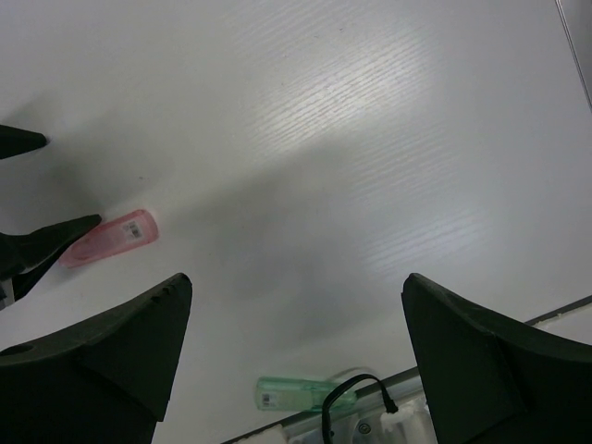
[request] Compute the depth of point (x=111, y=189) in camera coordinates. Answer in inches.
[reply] 10.8 in
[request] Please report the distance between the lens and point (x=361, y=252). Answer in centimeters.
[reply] 27.7 cm
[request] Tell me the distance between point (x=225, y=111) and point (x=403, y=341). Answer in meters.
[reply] 0.225 m
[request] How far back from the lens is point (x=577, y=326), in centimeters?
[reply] 28.2 cm
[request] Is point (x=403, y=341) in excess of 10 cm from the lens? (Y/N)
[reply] Y
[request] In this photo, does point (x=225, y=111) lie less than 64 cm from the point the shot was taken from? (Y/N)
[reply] Y
